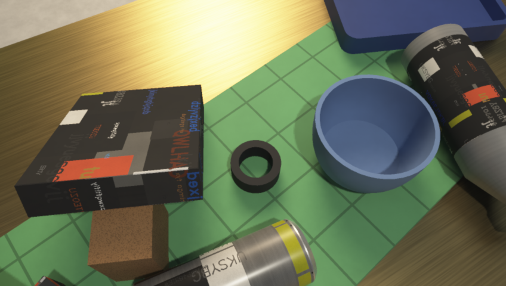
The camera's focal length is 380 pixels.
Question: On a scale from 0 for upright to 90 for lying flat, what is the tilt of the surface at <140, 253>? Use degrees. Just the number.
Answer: 90

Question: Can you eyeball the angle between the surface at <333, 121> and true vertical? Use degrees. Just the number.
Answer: 24

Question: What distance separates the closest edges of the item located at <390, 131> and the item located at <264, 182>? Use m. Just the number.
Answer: 0.032

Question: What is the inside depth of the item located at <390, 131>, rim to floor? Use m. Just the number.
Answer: 0.055

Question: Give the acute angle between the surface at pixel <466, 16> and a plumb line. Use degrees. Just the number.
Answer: 90

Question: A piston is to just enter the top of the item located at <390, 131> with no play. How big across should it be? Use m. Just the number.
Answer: 0.099

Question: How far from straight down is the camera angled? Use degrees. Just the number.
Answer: 30

